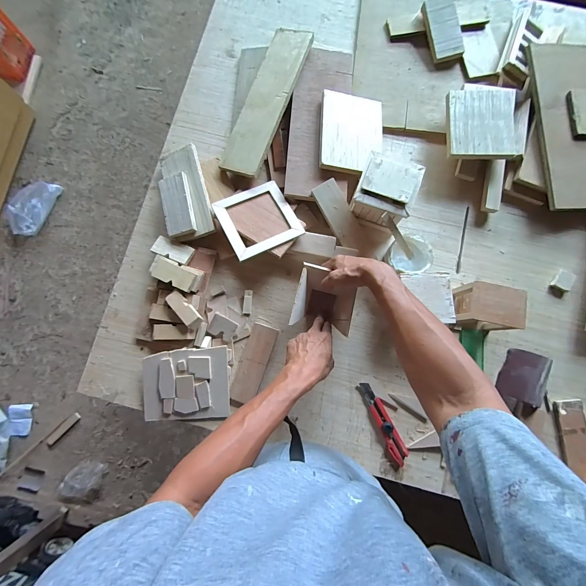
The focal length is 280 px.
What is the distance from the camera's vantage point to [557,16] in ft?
2.40

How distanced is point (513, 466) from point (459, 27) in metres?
0.94

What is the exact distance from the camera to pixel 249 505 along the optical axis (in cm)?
27.3

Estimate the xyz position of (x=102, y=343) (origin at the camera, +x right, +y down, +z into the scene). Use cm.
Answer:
(-41.1, 10.9, 60.4)

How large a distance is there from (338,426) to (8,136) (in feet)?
7.20

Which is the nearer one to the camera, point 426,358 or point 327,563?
point 327,563

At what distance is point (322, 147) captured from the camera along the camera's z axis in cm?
61.2

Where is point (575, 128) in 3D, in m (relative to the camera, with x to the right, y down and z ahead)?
(0.633, -0.369, 0.627)

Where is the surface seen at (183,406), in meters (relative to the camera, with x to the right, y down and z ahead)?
(-0.224, 0.233, 0.572)

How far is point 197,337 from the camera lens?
1.942ft

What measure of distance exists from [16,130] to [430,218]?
216.8 cm

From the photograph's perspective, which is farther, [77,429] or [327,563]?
[77,429]

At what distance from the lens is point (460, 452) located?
264 mm

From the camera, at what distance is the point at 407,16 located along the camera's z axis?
0.71 meters

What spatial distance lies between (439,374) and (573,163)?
658mm

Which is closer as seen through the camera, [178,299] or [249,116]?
[178,299]

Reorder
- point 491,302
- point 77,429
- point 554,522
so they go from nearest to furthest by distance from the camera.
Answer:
point 554,522 → point 491,302 → point 77,429

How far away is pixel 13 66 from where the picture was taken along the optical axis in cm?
158.7

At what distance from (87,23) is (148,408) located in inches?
97.87

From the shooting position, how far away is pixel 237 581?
0.19 meters

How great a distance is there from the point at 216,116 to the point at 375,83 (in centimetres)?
40.4

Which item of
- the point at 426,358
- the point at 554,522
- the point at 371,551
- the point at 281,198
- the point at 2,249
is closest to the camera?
the point at 554,522

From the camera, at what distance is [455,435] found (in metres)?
0.28
